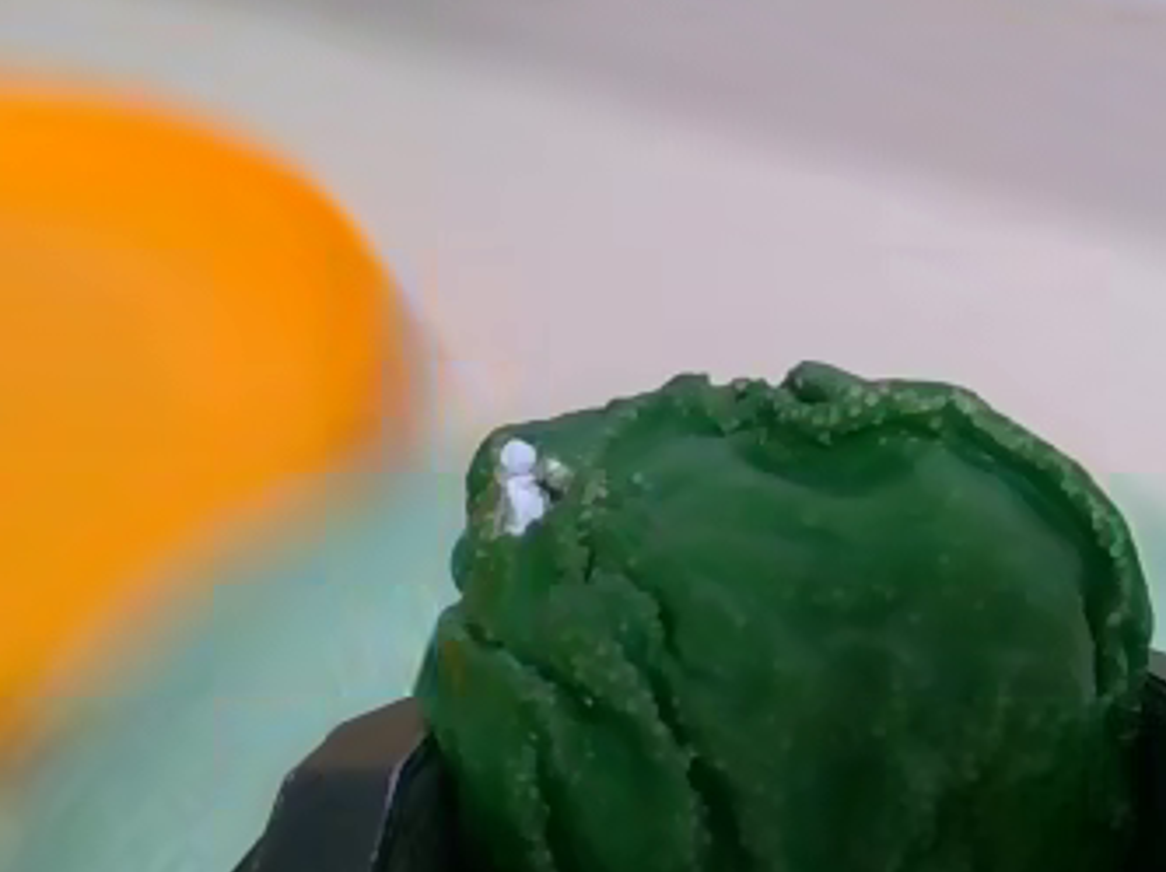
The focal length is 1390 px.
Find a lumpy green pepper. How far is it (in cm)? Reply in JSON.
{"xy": [782, 677], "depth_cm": 7.5}
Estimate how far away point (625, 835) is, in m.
0.08
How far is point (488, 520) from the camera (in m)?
0.09
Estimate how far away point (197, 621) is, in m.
0.19
